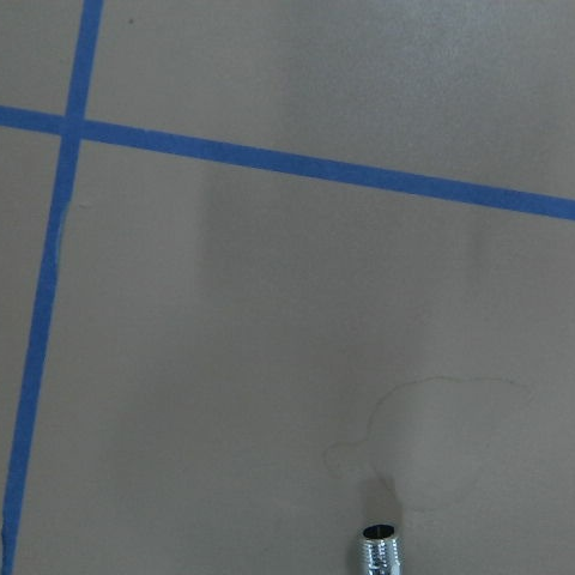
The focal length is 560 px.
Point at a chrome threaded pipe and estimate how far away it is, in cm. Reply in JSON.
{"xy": [380, 545], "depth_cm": 24.6}
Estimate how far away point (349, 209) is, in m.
0.276
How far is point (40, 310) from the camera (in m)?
0.280
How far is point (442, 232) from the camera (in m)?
0.276
